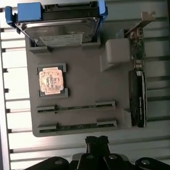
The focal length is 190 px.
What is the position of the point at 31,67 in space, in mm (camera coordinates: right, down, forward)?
(-104, -34, 361)

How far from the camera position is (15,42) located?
1.204 ft

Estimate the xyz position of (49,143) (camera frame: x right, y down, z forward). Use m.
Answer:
(-0.070, 0.114, 0.370)

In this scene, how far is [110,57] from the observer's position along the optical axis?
227mm

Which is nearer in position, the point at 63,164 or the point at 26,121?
the point at 63,164

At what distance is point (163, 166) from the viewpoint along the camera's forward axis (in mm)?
95

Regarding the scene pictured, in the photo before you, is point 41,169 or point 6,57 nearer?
point 41,169

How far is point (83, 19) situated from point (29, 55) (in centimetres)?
17.9

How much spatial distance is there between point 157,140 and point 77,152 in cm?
16.2

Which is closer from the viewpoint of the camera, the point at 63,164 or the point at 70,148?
the point at 63,164

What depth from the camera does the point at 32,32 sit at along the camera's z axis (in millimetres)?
239

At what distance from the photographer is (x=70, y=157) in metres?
0.371

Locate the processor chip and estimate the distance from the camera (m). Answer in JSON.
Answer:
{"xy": [51, 80], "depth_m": 0.347}

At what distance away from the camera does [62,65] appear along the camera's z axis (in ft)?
1.148

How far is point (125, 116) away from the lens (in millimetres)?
353

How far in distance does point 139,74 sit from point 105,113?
10.7 centimetres

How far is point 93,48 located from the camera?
359mm

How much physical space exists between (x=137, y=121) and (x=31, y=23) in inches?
8.43
